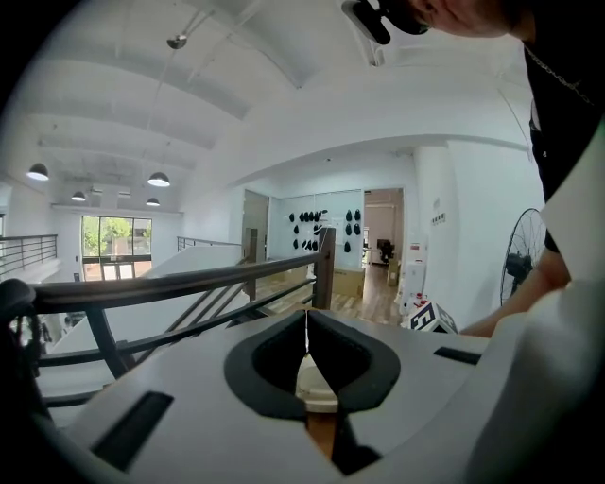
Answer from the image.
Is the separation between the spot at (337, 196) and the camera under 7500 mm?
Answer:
Yes
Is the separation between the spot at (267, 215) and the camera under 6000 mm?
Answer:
Yes
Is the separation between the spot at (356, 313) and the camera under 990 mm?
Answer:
No
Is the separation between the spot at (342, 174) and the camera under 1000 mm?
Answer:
No
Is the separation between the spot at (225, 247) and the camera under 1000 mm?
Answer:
No
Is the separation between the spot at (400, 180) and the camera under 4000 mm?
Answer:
Yes
